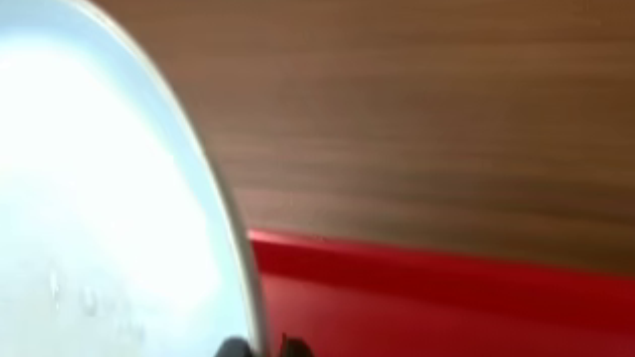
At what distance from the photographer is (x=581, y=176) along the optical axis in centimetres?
23.1

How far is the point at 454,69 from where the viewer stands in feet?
0.86

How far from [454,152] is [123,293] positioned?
0.535ft

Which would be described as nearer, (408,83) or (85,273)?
(85,273)

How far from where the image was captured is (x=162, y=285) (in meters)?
0.11

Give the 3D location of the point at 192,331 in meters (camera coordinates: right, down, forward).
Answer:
(-0.021, 0.026, 0.110)

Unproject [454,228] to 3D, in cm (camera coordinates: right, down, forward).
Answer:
(4.9, 1.8, 24.4)

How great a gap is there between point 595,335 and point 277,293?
0.372ft

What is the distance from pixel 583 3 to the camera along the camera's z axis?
247 mm

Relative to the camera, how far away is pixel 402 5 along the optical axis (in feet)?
0.92

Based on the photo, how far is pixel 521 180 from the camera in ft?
0.79

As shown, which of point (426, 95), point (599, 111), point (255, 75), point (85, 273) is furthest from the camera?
point (255, 75)

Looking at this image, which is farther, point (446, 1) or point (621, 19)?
point (446, 1)

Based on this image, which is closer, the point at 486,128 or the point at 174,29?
the point at 486,128

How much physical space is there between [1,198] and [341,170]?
6.13 inches

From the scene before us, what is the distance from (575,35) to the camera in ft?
0.81

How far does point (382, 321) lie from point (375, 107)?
85 mm

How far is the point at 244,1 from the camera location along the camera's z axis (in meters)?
0.32

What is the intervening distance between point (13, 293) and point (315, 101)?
0.581 feet

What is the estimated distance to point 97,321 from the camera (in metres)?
0.12

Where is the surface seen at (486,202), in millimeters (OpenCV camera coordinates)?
(60, 8, 242)

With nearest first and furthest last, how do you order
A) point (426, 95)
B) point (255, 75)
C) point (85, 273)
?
point (85, 273)
point (426, 95)
point (255, 75)

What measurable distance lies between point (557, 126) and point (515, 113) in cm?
1.5
